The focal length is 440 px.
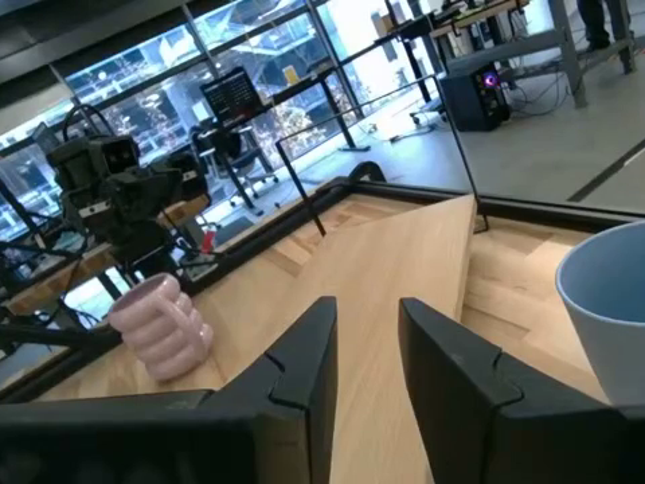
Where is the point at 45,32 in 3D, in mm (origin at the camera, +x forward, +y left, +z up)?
(3789, 2377, 1792)

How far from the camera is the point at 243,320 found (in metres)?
0.56

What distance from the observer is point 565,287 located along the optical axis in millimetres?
207

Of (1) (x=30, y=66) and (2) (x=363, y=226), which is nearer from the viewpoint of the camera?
(2) (x=363, y=226)

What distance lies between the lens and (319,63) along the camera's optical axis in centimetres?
442.2

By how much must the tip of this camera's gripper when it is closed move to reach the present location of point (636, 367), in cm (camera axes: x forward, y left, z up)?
(7.0, -11.9, -3.5)

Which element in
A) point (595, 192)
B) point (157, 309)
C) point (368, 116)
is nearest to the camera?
point (157, 309)

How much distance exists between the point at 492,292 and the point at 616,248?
0.559 ft

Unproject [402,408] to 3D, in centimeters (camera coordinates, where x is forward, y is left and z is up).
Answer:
(26.1, -4.8, -10.0)

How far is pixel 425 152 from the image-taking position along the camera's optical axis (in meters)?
3.79

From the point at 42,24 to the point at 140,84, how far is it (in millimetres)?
868

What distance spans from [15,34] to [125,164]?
4260 mm

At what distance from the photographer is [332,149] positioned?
4.94 m

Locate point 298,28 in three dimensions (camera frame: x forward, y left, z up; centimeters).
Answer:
(429.2, 22.9, 209.6)

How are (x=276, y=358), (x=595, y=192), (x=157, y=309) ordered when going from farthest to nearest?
(x=595, y=192) > (x=157, y=309) > (x=276, y=358)

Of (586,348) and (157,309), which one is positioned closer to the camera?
(586,348)

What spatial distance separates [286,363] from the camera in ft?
0.23

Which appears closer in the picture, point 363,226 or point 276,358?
point 276,358

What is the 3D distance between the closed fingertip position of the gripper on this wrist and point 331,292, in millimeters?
321

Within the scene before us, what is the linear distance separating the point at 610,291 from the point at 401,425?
0.14m

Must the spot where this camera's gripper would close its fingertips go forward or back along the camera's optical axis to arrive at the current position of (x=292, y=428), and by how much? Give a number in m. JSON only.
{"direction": "back", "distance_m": 0.066}

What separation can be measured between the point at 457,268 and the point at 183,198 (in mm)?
372

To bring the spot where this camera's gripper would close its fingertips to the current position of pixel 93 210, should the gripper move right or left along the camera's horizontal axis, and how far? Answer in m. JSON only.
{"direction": "left", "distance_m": 0.285}

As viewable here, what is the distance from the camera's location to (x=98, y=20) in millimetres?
3871

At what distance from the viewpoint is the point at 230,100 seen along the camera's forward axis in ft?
13.78

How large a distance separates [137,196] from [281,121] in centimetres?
418.9

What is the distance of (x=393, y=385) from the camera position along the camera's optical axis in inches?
11.08
